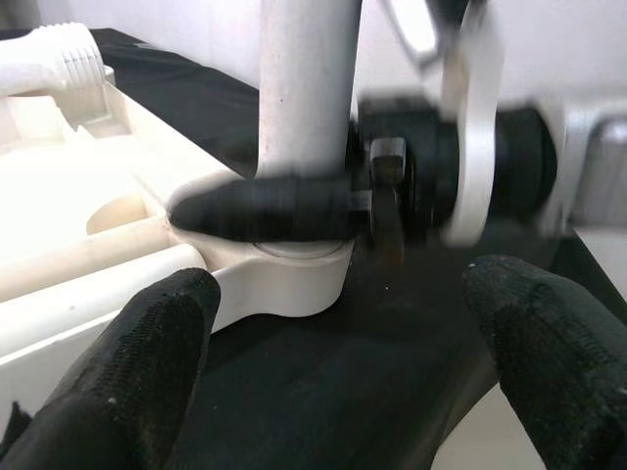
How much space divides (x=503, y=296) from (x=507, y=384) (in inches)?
0.70

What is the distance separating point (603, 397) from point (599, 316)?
0.046ft

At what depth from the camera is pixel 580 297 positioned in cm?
6.8

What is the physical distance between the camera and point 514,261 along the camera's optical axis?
8.9 centimetres

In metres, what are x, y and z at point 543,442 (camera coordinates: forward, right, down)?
(0.067, 0.038, 0.035)

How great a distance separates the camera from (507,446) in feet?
0.33

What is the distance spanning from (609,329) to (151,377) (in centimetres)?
7.1

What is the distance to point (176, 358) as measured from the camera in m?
0.07

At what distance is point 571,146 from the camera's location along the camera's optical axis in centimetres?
10.6

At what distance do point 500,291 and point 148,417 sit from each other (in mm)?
66

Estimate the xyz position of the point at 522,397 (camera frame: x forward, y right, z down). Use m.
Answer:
(0.074, 0.038, 0.030)

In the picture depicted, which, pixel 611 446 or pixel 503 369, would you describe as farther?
pixel 503 369

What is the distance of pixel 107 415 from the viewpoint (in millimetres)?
53

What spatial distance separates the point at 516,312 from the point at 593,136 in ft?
0.21

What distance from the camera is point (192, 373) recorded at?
2.98 inches

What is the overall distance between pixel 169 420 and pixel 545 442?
2.47 inches

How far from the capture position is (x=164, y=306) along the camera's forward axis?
71mm

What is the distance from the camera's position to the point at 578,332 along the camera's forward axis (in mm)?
61

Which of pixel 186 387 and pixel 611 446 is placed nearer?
pixel 611 446

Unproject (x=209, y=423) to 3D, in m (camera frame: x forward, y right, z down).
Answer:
(0.089, -0.024, 0.042)

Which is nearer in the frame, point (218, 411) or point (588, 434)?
point (588, 434)
